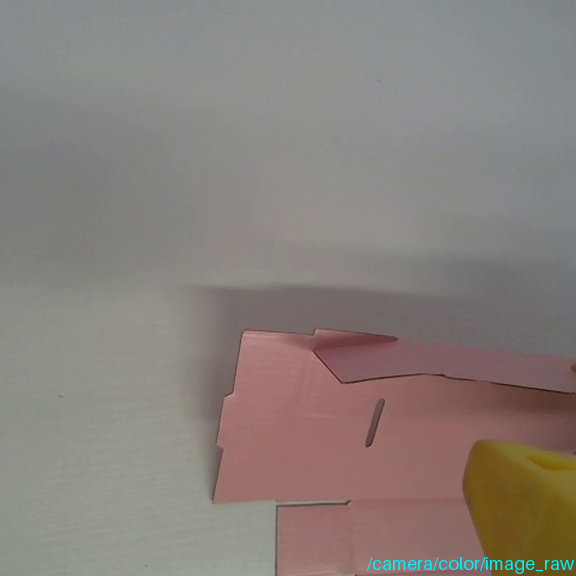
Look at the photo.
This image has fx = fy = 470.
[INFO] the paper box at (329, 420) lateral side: Right
